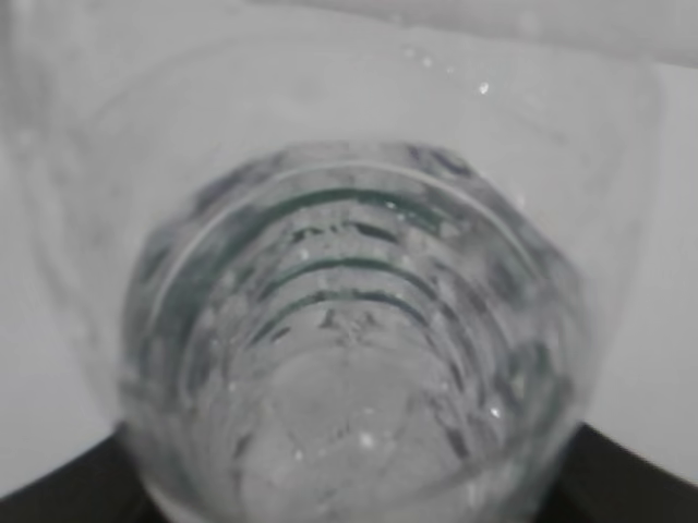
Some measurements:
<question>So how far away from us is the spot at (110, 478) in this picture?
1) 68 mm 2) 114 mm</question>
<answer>1</answer>
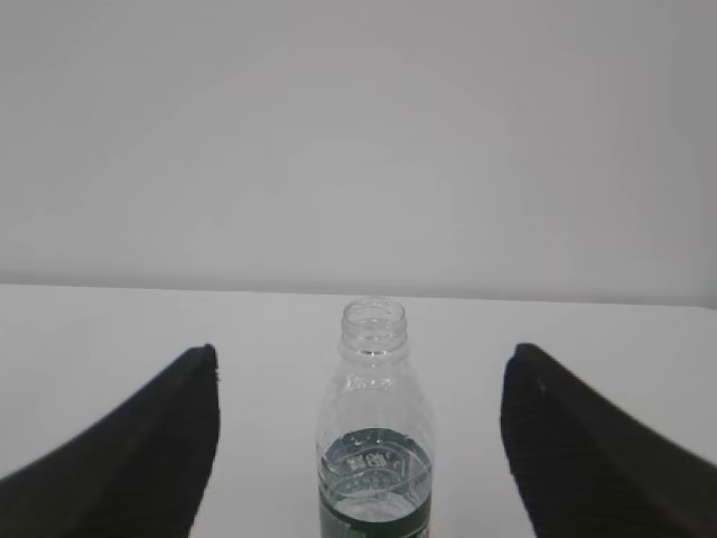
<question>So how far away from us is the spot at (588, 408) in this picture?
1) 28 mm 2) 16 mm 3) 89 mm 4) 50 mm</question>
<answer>3</answer>
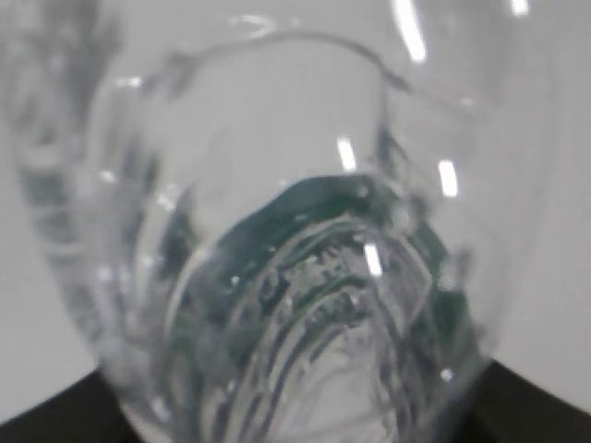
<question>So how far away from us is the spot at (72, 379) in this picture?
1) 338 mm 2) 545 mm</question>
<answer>1</answer>
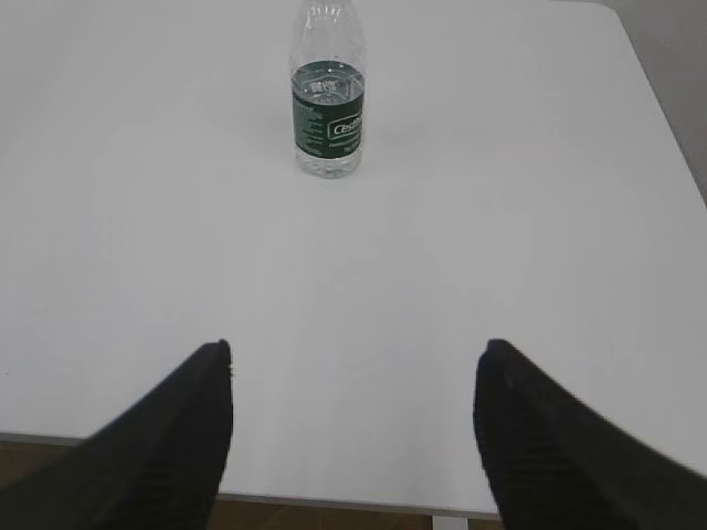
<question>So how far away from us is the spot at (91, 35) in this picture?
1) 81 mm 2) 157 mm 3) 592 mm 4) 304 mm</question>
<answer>3</answer>
